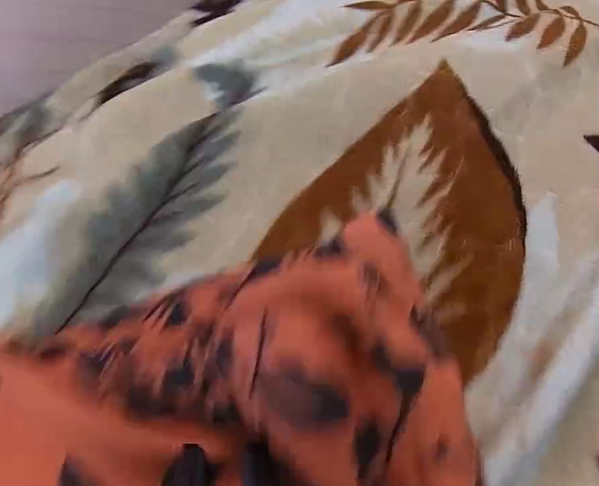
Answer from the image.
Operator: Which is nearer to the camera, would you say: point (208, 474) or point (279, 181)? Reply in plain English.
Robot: That would be point (208, 474).
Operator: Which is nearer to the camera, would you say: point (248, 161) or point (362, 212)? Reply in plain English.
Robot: That would be point (362, 212).
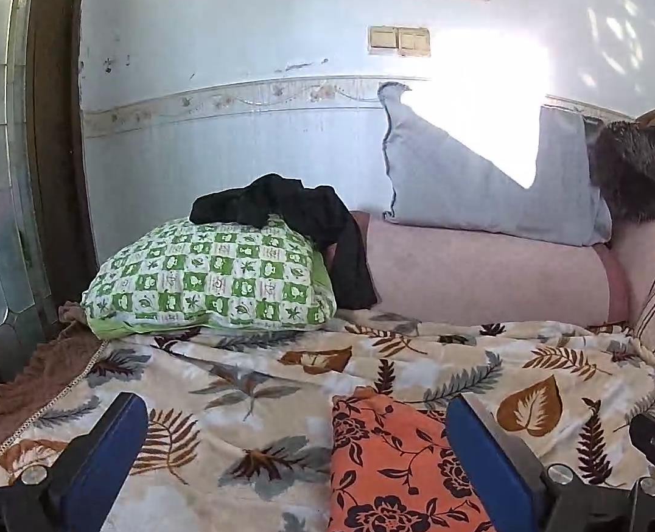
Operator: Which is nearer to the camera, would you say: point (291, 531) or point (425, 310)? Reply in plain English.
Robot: That would be point (291, 531).
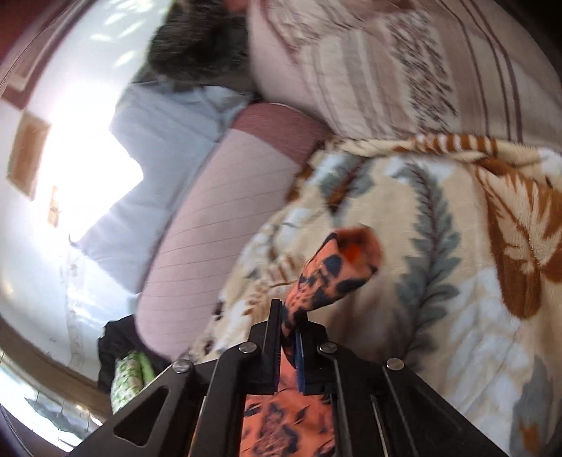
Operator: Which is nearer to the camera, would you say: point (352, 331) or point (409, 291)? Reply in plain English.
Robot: That would be point (409, 291).
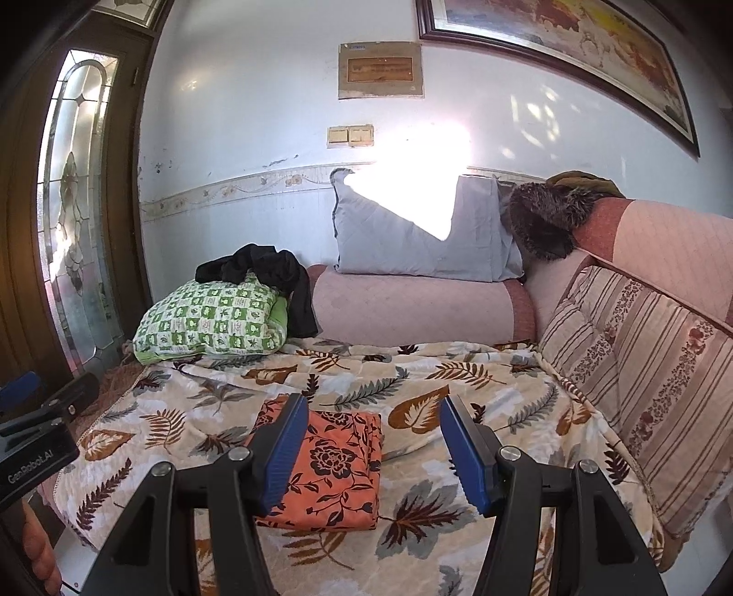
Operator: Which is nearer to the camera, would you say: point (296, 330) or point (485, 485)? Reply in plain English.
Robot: That would be point (485, 485).
